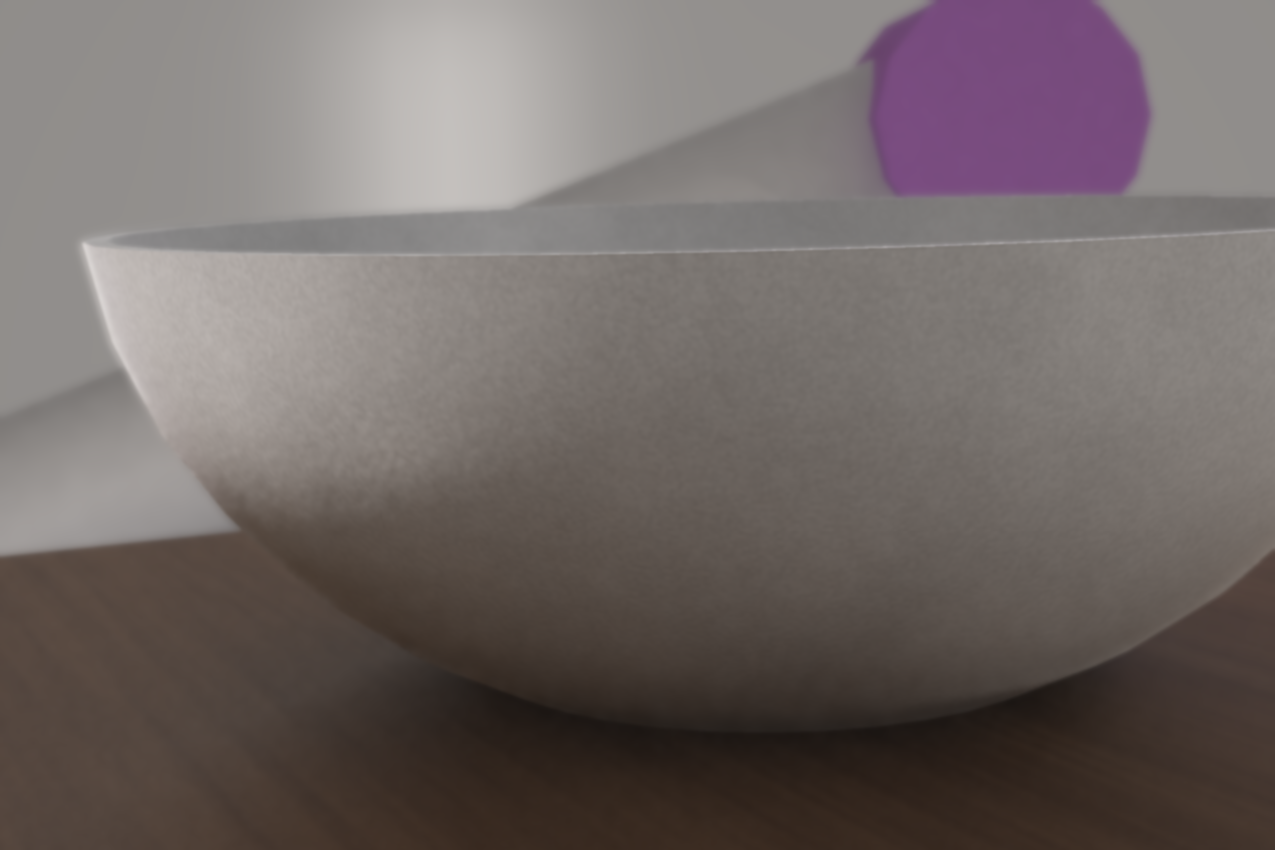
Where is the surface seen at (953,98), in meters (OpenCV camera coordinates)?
(0.118, -0.122, 0.758)

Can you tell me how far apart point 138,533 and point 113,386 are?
2.32 inches

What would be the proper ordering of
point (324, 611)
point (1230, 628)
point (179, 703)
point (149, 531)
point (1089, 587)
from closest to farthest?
point (1089, 587)
point (179, 703)
point (1230, 628)
point (324, 611)
point (149, 531)

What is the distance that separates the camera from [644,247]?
368 mm

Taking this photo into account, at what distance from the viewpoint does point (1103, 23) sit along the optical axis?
75.6 centimetres

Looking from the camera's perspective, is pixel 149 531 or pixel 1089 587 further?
pixel 149 531

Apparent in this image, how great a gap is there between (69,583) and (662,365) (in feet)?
0.61

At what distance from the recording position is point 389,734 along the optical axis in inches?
10.06

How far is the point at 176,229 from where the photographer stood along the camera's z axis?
0.30m

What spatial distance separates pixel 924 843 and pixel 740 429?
0.158 ft

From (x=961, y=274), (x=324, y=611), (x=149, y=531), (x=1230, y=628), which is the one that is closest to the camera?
(x=961, y=274)

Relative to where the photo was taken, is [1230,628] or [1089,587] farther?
[1230,628]

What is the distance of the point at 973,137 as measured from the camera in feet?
2.49

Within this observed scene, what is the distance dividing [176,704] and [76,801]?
41 mm

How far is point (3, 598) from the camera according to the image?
0.34 m

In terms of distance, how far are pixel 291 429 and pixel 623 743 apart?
0.195ft

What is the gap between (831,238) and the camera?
36.7 centimetres

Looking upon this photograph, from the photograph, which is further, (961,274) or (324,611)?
(324,611)

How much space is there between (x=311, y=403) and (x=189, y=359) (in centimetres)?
2.0

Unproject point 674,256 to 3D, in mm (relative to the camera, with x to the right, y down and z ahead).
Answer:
(4, -16, 194)

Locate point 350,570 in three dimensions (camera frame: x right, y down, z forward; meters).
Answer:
(-0.033, 0.017, 0.235)

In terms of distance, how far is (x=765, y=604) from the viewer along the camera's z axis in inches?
8.47

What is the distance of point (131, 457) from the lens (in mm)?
786
